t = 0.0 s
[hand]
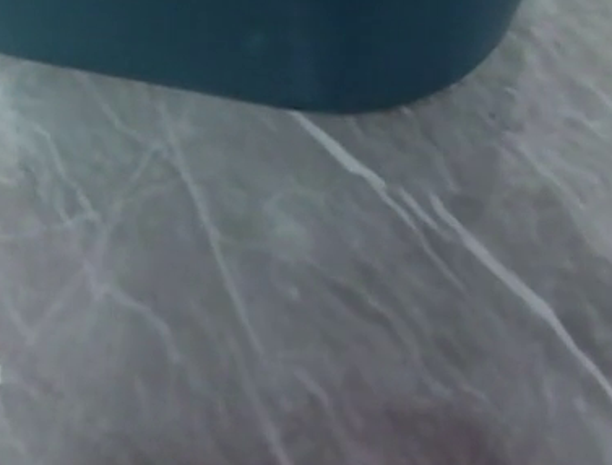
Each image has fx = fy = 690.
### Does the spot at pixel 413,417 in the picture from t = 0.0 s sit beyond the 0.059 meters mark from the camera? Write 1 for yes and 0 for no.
1

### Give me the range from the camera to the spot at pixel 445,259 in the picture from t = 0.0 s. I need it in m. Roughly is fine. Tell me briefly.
Approximately 0.13 meters.

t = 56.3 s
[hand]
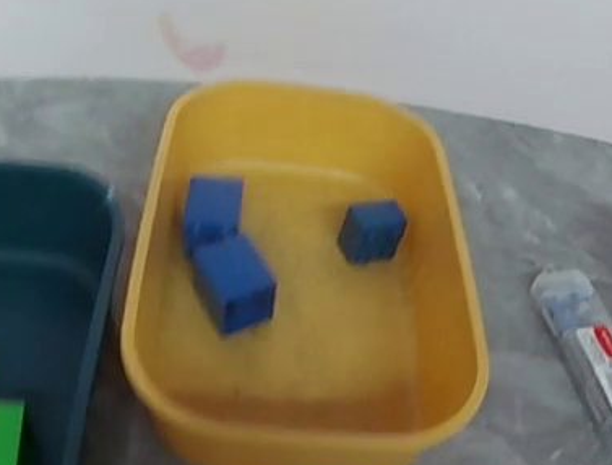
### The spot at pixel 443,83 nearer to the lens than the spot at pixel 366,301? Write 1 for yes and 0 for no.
0

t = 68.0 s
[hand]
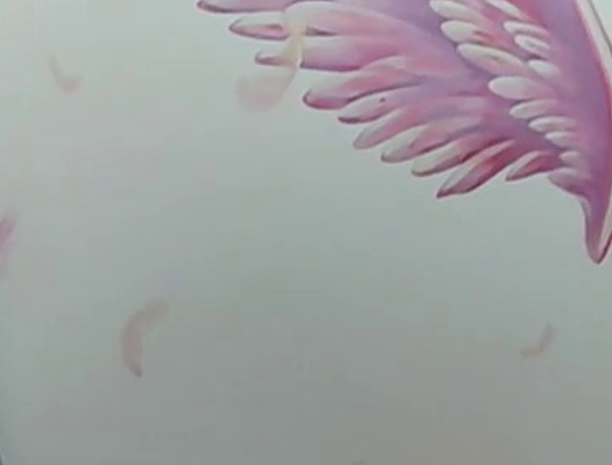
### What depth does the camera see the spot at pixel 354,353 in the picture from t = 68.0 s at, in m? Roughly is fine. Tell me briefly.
Depth: 0.58 meters.

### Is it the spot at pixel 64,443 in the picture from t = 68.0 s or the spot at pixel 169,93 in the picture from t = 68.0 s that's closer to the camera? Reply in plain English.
Should be the spot at pixel 169,93 in the picture from t = 68.0 s.

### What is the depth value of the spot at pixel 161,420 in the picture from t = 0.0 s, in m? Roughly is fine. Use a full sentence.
The camera is 0.12 meters from the spot at pixel 161,420 in the picture from t = 0.0 s.

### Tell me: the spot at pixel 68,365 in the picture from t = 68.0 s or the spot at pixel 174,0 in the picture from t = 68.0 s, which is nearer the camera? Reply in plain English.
The spot at pixel 174,0 in the picture from t = 68.0 s, it seems.

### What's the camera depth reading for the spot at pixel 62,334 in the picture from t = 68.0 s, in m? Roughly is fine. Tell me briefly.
Depth: 0.60 meters.

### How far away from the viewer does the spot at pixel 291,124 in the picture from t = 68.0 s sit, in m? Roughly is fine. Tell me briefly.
Roughly 0.54 meters.

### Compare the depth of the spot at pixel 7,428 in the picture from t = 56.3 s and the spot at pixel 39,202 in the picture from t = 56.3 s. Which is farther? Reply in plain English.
The spot at pixel 39,202 in the picture from t = 56.3 s, by depth.

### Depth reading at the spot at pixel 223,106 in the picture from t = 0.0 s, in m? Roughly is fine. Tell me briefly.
Somewhere near 0.14 meters.

